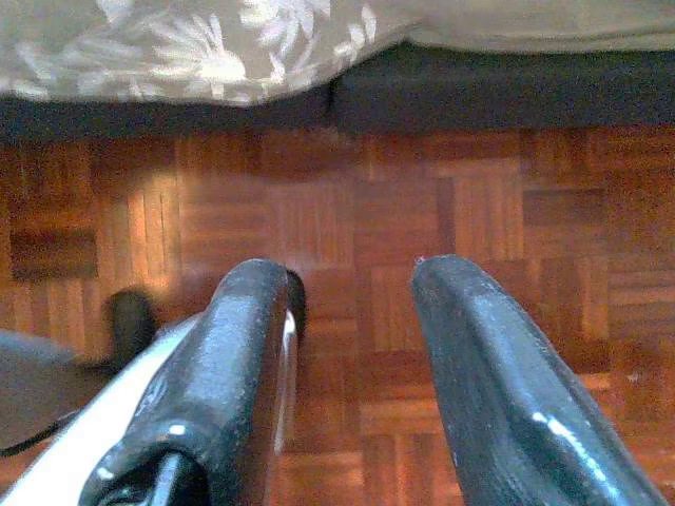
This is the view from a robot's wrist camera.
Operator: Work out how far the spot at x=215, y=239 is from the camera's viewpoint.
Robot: 65.8cm
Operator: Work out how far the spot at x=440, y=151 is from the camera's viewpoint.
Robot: 65.5cm
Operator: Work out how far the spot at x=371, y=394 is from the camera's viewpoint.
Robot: 67.4cm
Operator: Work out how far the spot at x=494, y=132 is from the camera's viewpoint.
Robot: 65.6cm
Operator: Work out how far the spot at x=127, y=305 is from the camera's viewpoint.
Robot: 62.7cm
